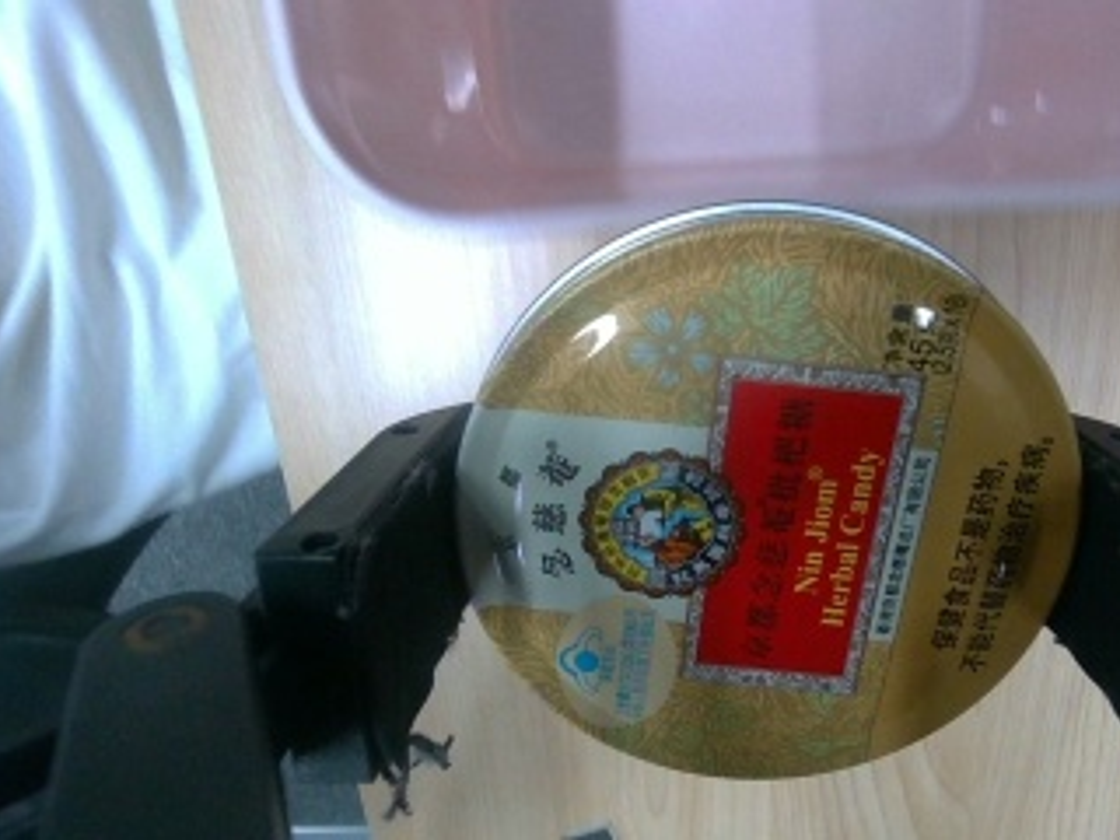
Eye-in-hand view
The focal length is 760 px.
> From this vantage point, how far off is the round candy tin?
3.1 inches
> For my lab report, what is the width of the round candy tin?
2.6 inches
